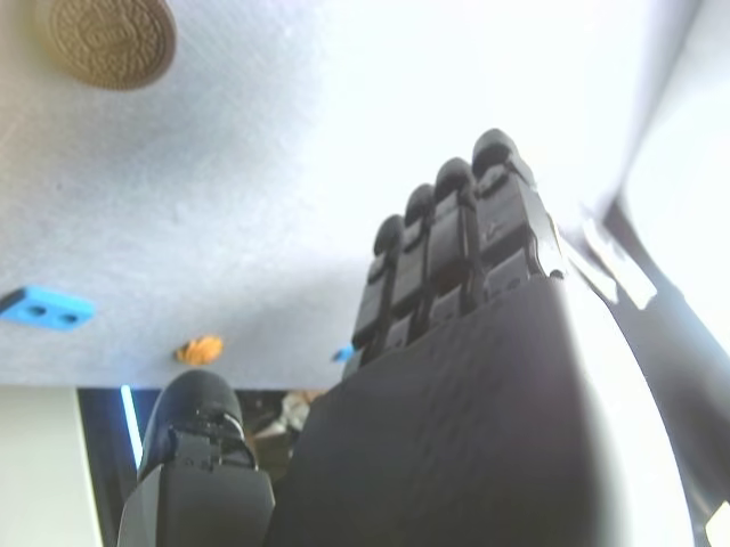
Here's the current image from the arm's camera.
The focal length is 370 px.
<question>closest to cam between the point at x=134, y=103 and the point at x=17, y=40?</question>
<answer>The point at x=17, y=40</answer>
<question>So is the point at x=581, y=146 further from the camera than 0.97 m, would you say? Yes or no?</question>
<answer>No</answer>
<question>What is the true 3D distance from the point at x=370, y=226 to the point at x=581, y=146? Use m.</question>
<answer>Approx. 0.267 m</answer>
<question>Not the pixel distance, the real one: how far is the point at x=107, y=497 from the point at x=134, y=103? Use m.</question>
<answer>Approx. 0.568 m</answer>
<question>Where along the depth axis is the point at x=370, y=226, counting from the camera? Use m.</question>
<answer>Approx. 0.332 m</answer>
